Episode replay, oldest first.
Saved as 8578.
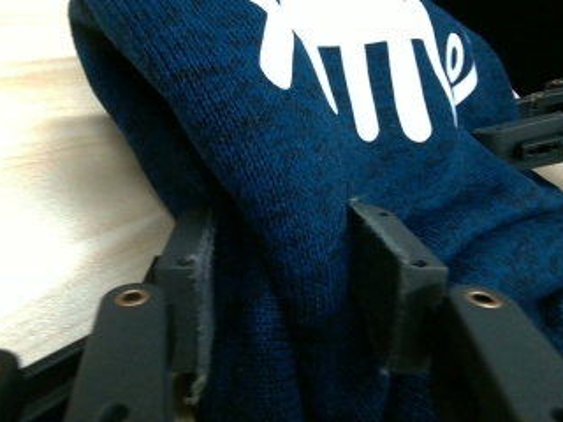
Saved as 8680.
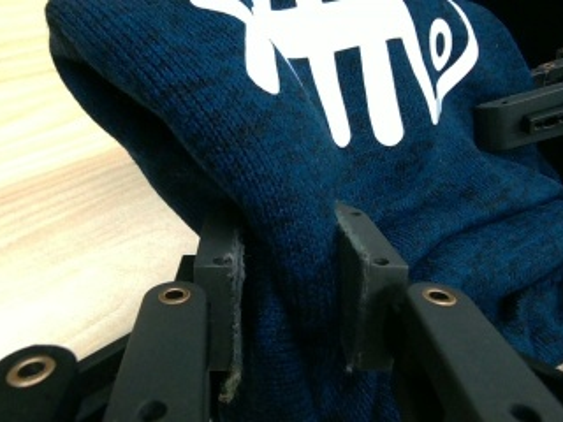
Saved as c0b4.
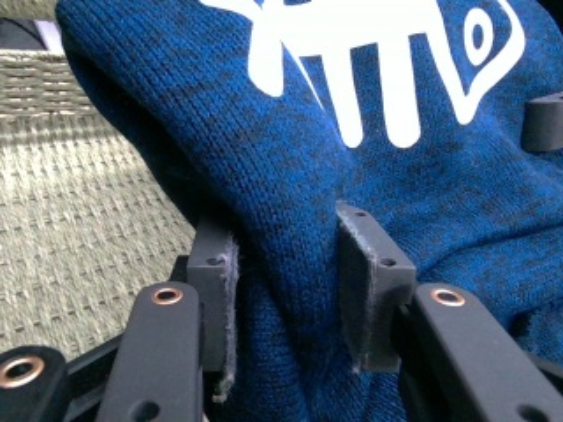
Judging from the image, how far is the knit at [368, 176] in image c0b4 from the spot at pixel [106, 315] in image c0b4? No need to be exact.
9 inches
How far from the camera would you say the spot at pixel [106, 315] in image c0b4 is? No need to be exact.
10 inches
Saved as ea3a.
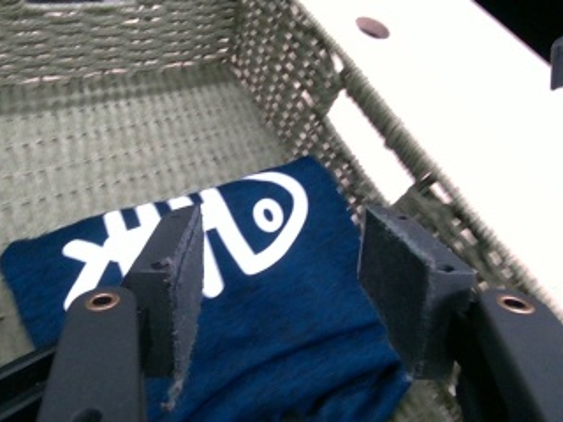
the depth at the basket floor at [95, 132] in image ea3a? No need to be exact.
12 inches
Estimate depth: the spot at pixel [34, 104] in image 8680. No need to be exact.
9 inches
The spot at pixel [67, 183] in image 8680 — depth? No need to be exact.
8 inches
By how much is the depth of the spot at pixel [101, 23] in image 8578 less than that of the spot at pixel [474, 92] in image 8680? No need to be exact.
5 inches
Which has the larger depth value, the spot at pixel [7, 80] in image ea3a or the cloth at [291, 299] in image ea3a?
The spot at pixel [7, 80] in image ea3a
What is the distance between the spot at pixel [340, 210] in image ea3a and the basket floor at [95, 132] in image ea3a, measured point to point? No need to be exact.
8 inches
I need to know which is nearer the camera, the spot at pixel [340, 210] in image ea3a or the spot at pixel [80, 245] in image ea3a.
The spot at pixel [80, 245] in image ea3a
